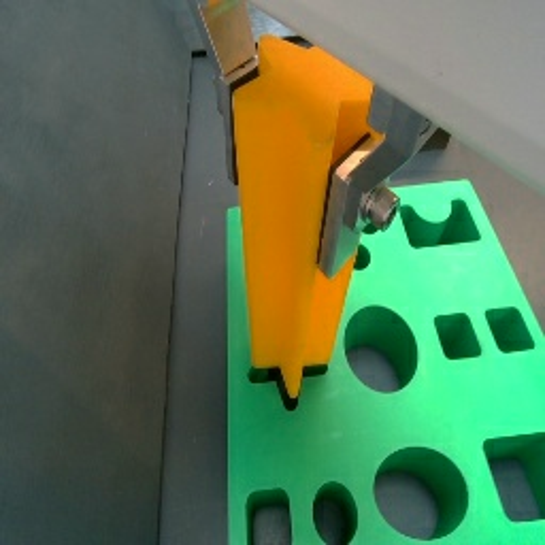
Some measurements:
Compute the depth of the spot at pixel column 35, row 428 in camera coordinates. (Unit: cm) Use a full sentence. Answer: The spot at pixel column 35, row 428 lies at roughly 20.4cm from the camera.
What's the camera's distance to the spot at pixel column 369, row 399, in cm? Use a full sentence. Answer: In this image, the depth of the spot at pixel column 369, row 399 is roughly 22.6cm.
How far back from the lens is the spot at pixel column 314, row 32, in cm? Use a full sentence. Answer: From the lens, the spot at pixel column 314, row 32 is about 8.2cm away.
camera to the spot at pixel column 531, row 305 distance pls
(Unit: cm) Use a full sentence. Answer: The z-distance from the camera to the spot at pixel column 531, row 305 is 30.5cm.
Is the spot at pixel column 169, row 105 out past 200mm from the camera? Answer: yes
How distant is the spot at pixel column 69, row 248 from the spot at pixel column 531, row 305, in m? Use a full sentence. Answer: The spot at pixel column 531, row 305 and the spot at pixel column 69, row 248 sit about 0.405m from each other.
